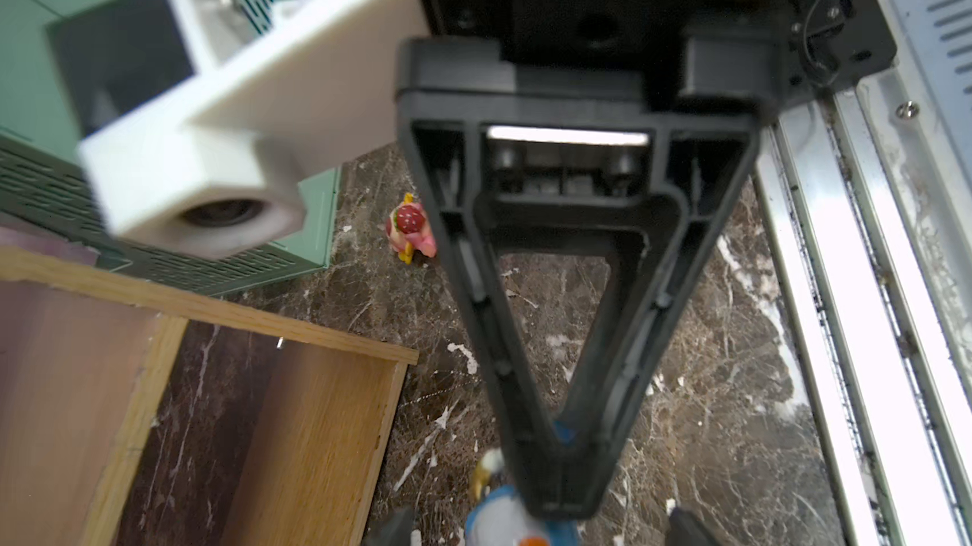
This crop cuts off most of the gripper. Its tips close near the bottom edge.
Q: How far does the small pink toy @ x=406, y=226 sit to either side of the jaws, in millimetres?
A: It comes to 103 millimetres left.
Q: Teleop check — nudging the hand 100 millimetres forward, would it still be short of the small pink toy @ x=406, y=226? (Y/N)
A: Y
